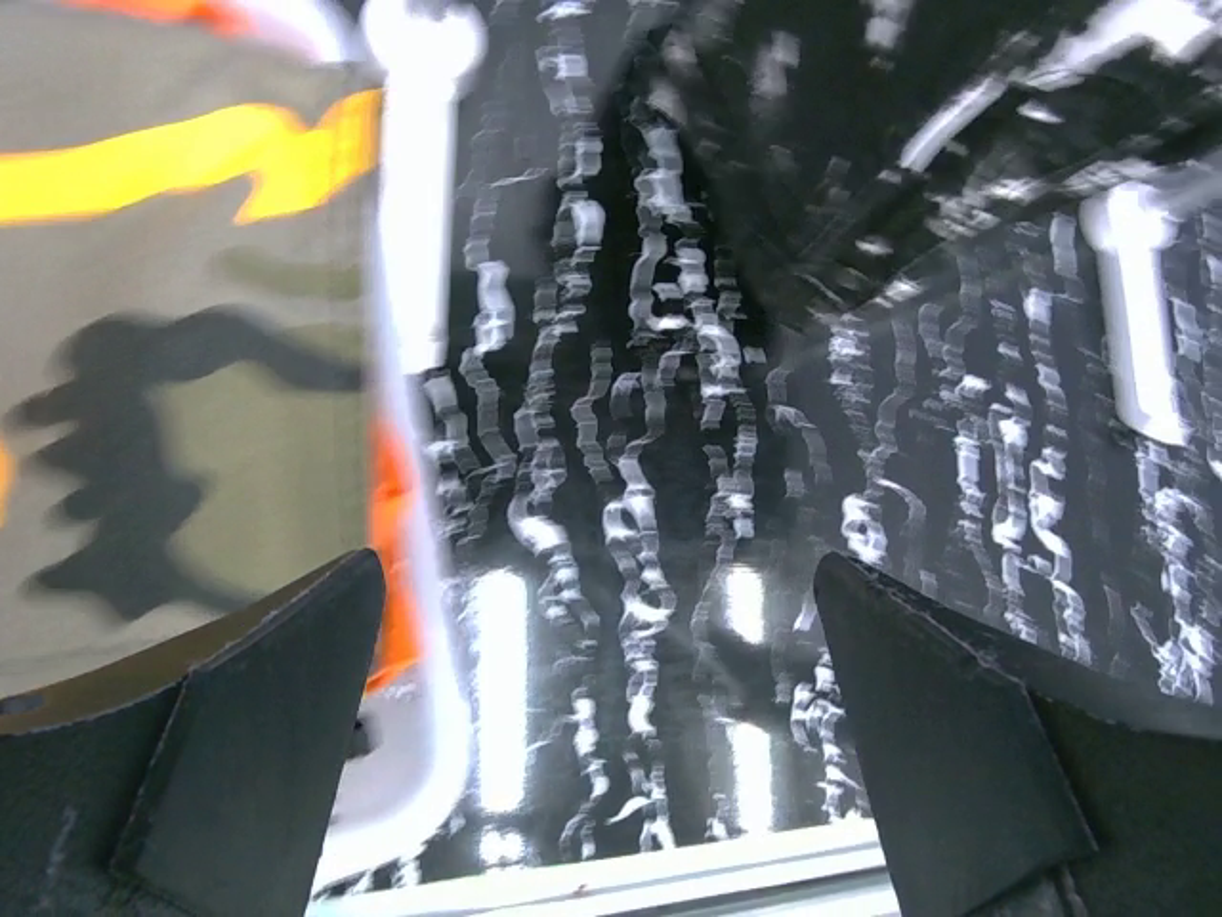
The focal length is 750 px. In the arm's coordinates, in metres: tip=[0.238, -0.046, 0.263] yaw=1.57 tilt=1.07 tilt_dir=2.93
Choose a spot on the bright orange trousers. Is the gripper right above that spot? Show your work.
Bright orange trousers: pixel (392, 535)
Spot straight below the gripper: (431, 576)
Gap right in the image ≈ -0.030 m
Gap up in the image ≈ 0.014 m
Image right, in the arm's axes = (cos(yaw), sin(yaw)) = (cos(1.57), sin(1.57)) = (0.001, 1.000)
Image up, in the arm's axes = (-sin(yaw), cos(yaw)) = (-1.000, 0.001)
Move = gap right · image right + gap up · image up = -0.030 · (0.001, 1.000) + 0.014 · (-1.000, 0.001) = (-0.014, -0.030) m
Goal = tip + move = (0.238, -0.046) + (-0.014, -0.030) = (0.224, -0.076) m
Distance to move = √((-0.014)² + (-0.030)²) = 0.033 m
Lined up (within 0.02 m)? 0.033 ≥ 0.02, so no
